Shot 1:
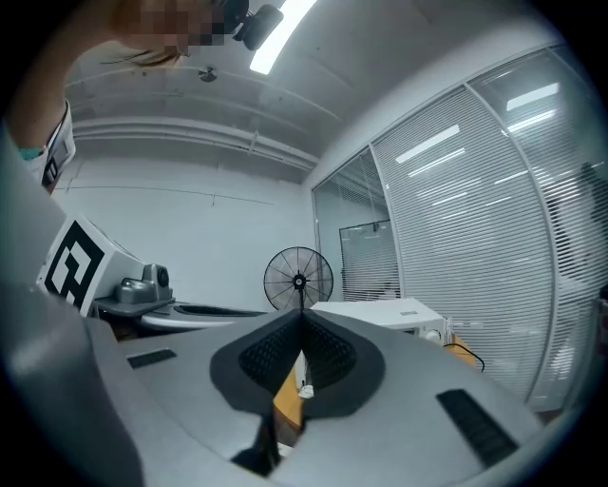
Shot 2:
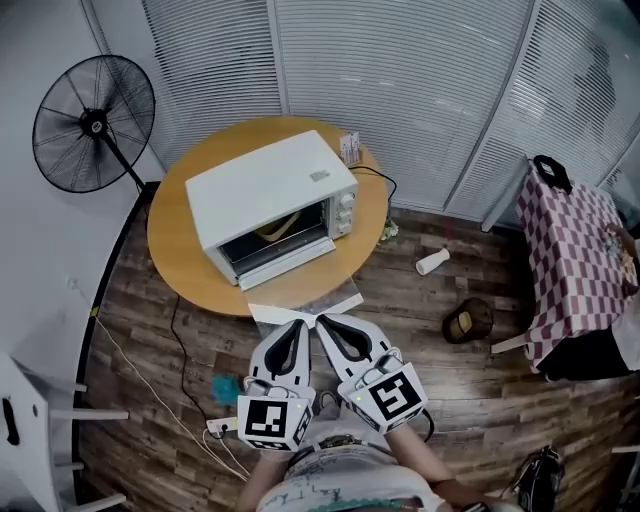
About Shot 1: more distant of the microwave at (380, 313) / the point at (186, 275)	the point at (186, 275)
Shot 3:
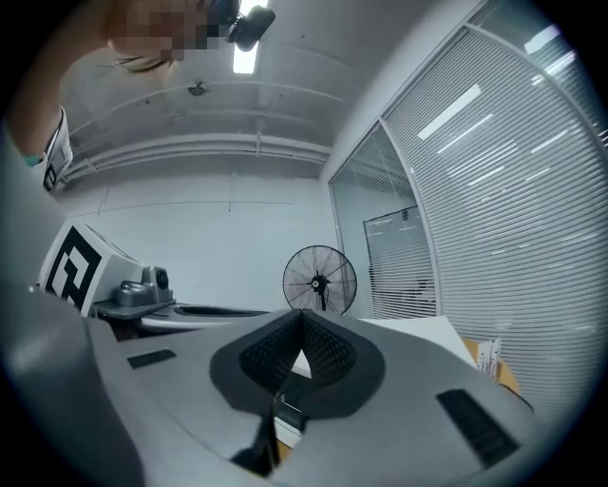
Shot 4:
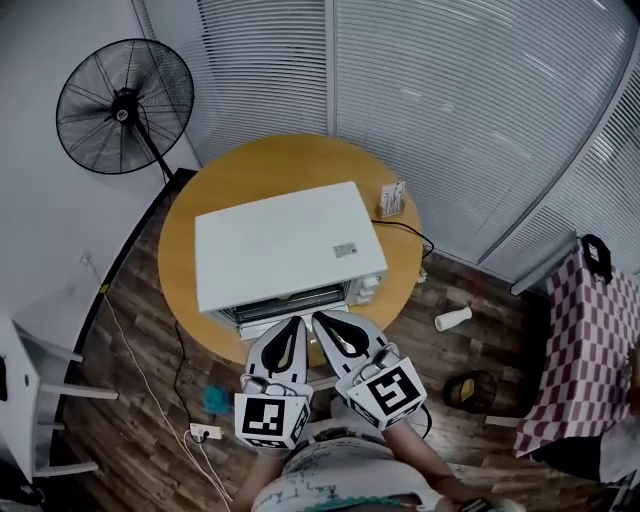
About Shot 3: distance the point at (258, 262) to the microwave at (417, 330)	163 centimetres
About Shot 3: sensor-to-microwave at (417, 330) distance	23 centimetres
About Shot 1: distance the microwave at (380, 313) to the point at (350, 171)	149 centimetres
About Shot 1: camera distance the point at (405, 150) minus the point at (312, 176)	-113 centimetres
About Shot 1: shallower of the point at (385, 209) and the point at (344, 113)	the point at (385, 209)
